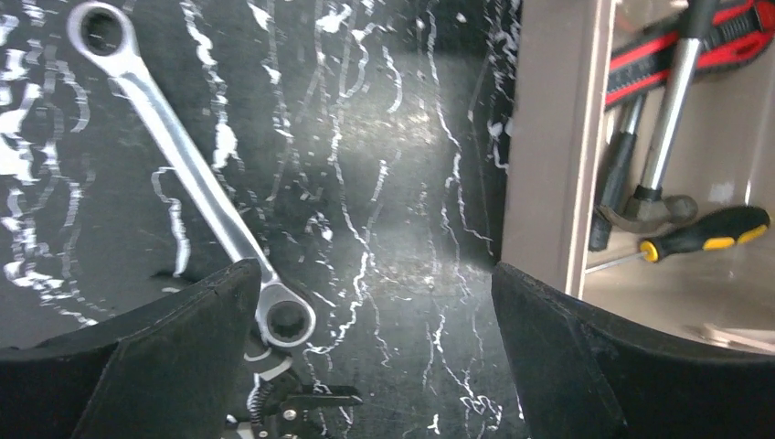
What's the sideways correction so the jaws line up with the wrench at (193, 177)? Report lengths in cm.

Maybe 11.2cm to the left.

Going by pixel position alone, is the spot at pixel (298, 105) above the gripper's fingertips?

Yes.

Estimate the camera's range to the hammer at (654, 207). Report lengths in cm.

The camera is 25.1cm from the hammer at (654, 207).

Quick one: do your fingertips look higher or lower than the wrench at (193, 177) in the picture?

The fingertips are lower in the picture.

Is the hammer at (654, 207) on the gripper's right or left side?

The hammer at (654, 207)? right.

